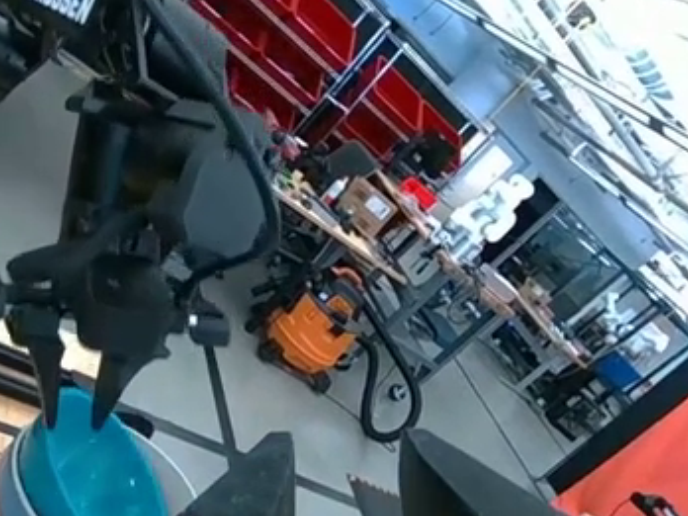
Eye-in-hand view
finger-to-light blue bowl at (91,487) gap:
0.45 meters.
